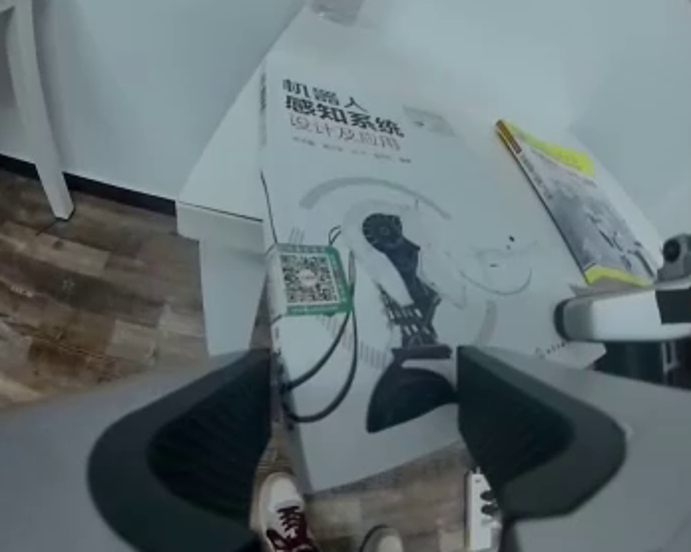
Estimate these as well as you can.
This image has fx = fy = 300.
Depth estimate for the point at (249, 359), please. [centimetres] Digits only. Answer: 8.5
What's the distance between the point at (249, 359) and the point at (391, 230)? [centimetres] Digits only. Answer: 9.0
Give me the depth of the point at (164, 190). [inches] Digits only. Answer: 31.4
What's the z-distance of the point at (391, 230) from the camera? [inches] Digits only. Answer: 5.7
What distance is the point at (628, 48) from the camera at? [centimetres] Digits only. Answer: 43.7
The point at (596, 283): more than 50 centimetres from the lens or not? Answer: No
